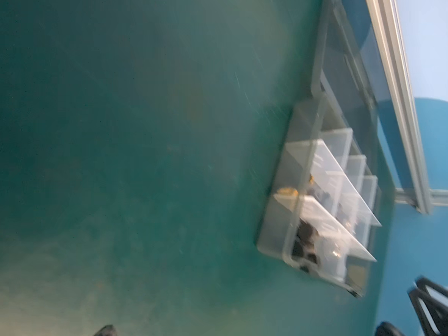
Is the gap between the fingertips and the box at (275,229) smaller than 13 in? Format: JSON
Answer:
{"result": true}
